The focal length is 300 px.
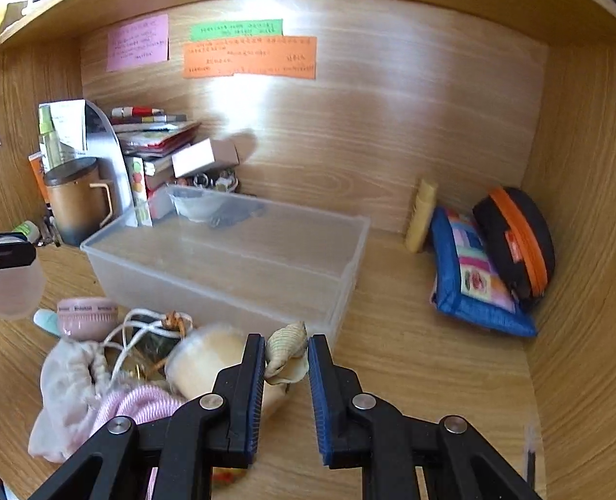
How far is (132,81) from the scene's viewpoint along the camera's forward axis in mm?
403

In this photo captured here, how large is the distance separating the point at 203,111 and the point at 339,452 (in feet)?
1.572

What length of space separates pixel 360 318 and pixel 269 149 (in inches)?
10.99

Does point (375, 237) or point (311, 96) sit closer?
point (311, 96)

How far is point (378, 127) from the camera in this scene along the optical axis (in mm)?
379

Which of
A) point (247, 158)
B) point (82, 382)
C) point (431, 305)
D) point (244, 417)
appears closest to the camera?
point (244, 417)

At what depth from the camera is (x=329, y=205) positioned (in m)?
0.453

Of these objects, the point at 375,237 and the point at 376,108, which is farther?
the point at 375,237

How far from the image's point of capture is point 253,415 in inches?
2.71

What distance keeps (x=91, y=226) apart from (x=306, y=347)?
1.309 feet

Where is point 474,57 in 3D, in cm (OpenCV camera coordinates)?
(22.0, -25.3, 28.7)

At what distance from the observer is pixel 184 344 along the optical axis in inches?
6.85

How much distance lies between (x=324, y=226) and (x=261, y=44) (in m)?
0.274

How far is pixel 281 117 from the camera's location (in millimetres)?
402

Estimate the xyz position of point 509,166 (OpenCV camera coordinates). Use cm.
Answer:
(28.7, -12.2, 34.5)

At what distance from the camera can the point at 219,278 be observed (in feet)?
1.075

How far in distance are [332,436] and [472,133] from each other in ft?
1.344

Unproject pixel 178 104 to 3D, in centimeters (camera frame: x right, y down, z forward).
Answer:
(-20.5, -24.3, 41.9)

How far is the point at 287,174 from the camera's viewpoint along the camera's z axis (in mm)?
445

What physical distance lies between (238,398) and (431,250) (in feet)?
1.323

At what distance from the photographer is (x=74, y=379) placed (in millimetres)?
141

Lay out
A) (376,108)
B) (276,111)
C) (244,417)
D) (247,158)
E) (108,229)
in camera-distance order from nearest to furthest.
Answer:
(244,417)
(108,229)
(376,108)
(276,111)
(247,158)
